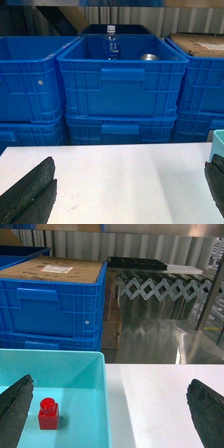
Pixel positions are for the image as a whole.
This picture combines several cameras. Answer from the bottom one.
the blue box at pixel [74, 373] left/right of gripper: left
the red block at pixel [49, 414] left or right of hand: left
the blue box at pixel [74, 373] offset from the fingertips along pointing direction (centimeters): 25
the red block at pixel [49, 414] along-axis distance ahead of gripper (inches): 6
